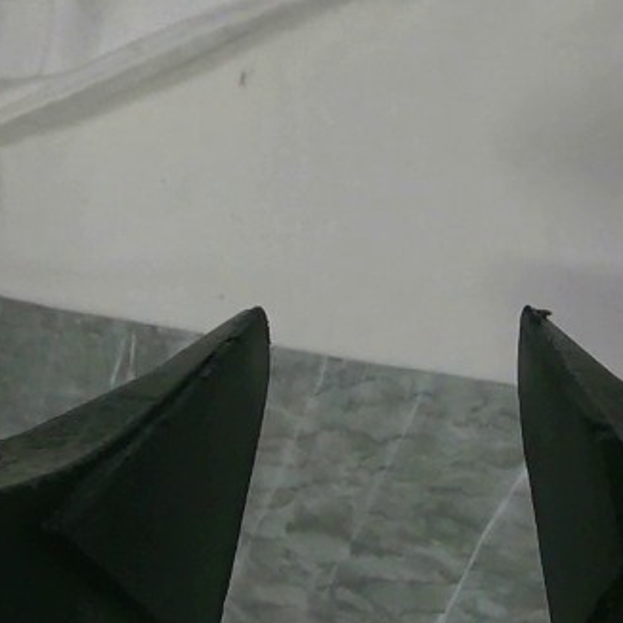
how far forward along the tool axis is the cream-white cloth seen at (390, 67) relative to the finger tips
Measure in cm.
About 9.7 centimetres
